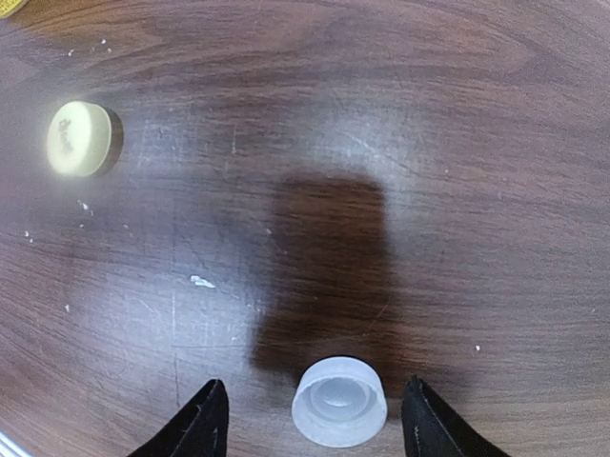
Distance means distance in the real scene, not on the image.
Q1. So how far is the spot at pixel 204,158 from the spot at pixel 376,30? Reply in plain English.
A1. The real-world distance between the spot at pixel 204,158 and the spot at pixel 376,30 is approximately 7.3 centimeters.

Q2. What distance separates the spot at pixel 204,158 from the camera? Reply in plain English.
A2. The distance between the lens and the spot at pixel 204,158 is 10.3 centimeters.

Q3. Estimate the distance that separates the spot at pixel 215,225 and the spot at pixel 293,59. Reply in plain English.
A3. Taking depth into account, the spot at pixel 215,225 and the spot at pixel 293,59 are 6.1 centimeters apart.

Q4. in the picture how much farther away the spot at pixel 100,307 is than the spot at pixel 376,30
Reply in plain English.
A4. The difference in camera distance, the spot at pixel 100,307 minus the spot at pixel 376,30, is 2.0 centimeters.

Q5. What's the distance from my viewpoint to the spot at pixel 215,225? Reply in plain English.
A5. The spot at pixel 215,225 has a depth from the camera of 10.5 centimeters.

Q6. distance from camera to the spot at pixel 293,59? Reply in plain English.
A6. Along the camera's viewing axis, the spot at pixel 293,59 is 9.7 centimeters out.

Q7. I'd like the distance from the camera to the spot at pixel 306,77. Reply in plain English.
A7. The depth of the spot at pixel 306,77 is 9.7 centimeters.

